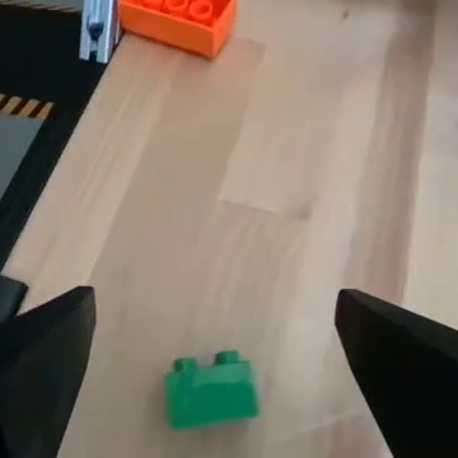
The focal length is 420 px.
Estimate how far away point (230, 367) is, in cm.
14.7
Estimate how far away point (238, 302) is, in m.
0.187
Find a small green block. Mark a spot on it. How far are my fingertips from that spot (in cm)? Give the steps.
Where the fingertips would meet: pixel (224, 301), depth ≈ 10.9 cm
Small green block: pixel (210, 391), depth ≈ 14.4 cm
Ahead = object depth - fingertip depth = 14.4 - 10.9 = 3.5 cm
Right of the fingertips ≈ -0.2 cm
Down from the fingertips ≈ 3.7 cm
Straight-line distance = √(ahead² + right² + down²) = √(3.5² + (-0.2)² + 3.7²) = 5.1 cm
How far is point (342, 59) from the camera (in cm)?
24.0
